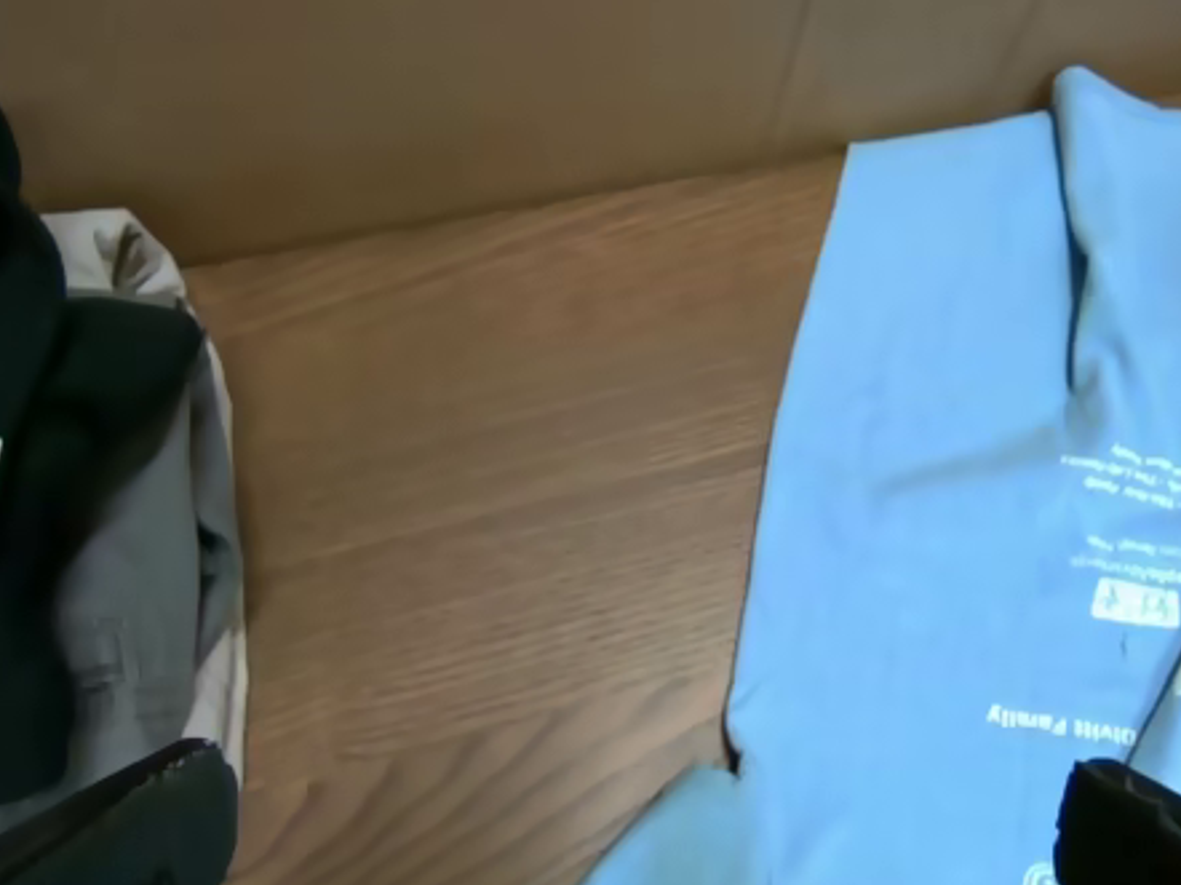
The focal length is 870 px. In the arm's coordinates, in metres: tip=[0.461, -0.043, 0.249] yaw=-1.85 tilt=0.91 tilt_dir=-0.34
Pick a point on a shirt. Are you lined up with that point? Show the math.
Shirt: pixel (650, 883)
Spot straight below the gripper: (595, 870)
Gap right in the picture ≈ 0.021 m
Gap up in the picture ≈ -0.004 m
Picture right, in the arm's axes = (cos(yaw), sin(yaw)) = (cos(-1.85), sin(-1.85)) = (-0.276, -0.961)
Picture up, in the arm's axes = (-sin(yaw), cos(yaw)) = (0.961, -0.276)
Move = gap right × picture right + gap up × picture up = 0.021 × (-0.276, -0.961) + (-0.004) × (0.961, -0.276) = (-0.010, -0.019) m
New position = tip + move = (0.461, -0.043) + (-0.010, -0.019) = (0.451, -0.062) m
Length of the move = √((-0.010)² + (-0.019)²) = 0.021 m
Lined up (within 0.02 m)? 0.021 ≥ 0.02, so no
